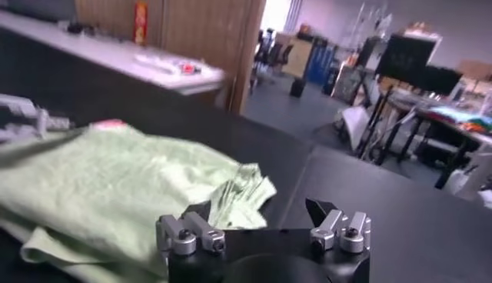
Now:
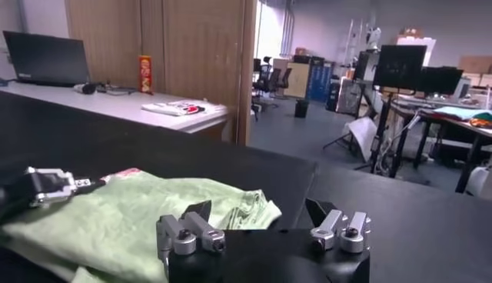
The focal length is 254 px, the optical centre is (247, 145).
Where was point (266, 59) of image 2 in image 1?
[269, 31]
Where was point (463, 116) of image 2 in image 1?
[457, 119]
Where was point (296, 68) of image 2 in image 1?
[298, 46]
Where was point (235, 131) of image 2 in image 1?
[230, 99]
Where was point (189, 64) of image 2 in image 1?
[189, 21]
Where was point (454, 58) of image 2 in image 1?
[456, 61]
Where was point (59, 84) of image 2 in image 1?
[40, 17]
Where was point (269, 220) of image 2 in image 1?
[263, 198]
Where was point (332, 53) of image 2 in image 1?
[337, 36]
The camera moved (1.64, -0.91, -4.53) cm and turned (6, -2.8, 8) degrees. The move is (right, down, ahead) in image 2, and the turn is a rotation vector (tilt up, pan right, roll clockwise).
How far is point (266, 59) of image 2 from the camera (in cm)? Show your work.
Same point in image 1: (269, 31)
Lens distortion: small
Corrected for the turn = (269, 31) rotated by (-6, 2.8, -8) degrees = (267, 58)
Parallax in x = 267 − 266 = 1 px, too small to triangulate
Depth by eye ≈ 690.2 cm
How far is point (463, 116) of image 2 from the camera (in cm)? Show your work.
Same point in image 1: (457, 119)
Lens distortion: small
Corrected for the turn = (457, 119) rotated by (-6, 2.8, -8) degrees = (472, 114)
Parallax in x = 472 − 463 = 9 px, too small to triangulate
Depth by eye ≈ 148.1 cm
